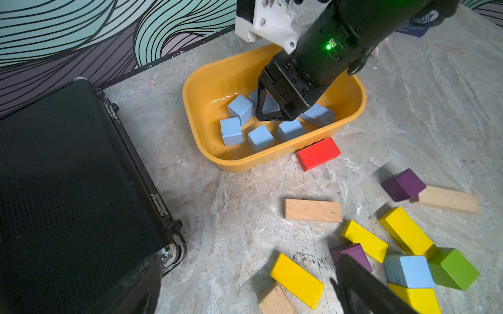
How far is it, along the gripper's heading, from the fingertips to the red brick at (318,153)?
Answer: 181 millimetres
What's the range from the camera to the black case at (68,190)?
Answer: 205 millimetres
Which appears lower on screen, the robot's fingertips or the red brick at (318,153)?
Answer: the robot's fingertips
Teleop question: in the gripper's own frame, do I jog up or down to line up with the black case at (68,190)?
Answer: down
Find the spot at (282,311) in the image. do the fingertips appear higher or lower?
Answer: higher
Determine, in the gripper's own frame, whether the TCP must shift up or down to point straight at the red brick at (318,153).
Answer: down
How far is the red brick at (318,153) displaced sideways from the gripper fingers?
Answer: 107 millimetres right
